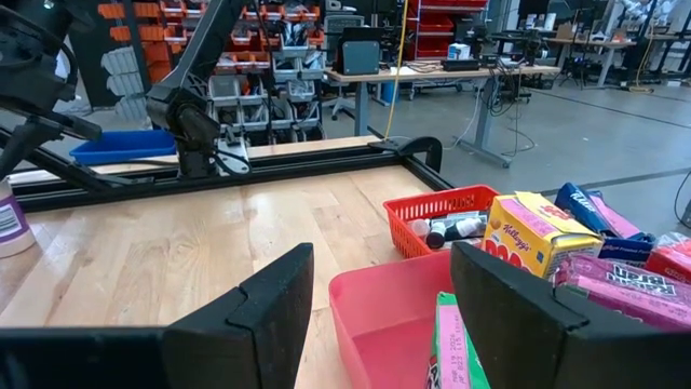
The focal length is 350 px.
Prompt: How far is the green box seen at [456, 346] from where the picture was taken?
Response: roughly 16.1 centimeters

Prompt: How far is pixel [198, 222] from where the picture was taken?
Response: roughly 48.1 centimeters

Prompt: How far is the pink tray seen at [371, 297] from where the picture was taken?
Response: roughly 30.0 centimeters

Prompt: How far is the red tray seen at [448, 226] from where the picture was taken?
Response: roughly 39.3 centimeters

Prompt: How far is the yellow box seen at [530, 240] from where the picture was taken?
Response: roughly 24.8 centimeters

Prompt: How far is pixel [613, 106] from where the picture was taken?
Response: roughly 461.6 centimeters

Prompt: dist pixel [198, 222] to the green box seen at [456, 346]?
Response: roughly 41.2 centimeters

